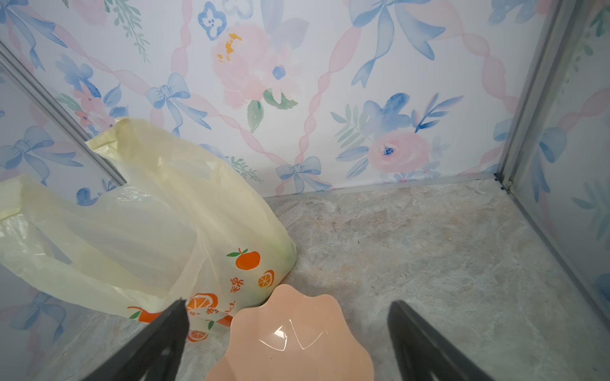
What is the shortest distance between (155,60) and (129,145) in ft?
1.494

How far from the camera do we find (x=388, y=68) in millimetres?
445

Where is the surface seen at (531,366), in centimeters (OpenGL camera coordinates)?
(32.4, -21.9, -28.5)

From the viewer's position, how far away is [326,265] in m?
0.481

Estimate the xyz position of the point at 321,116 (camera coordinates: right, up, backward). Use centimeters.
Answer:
(8.3, 17.6, -53.9)

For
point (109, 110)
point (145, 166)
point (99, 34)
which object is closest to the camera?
point (145, 166)

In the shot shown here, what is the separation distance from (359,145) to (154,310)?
1.733 ft

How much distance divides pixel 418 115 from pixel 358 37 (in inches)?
8.29

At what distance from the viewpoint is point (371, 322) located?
14.90 inches

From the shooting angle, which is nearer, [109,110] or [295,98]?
[295,98]

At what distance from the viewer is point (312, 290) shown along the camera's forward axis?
17.82 inches

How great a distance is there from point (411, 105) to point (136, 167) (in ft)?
1.731

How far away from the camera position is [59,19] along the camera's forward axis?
0.516 metres

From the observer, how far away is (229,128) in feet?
2.018

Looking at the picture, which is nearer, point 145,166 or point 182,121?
point 145,166

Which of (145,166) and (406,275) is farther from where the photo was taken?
(406,275)

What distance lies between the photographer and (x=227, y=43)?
0.480 m

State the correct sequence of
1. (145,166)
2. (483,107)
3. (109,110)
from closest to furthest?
(145,166) < (483,107) < (109,110)

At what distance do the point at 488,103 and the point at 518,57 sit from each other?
0.259 ft

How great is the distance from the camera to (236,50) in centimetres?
48.6

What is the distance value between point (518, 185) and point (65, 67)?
118.8cm

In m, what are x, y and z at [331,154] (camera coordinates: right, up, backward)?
(0.119, 0.095, -0.600)

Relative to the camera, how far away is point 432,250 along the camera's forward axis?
43.0 cm
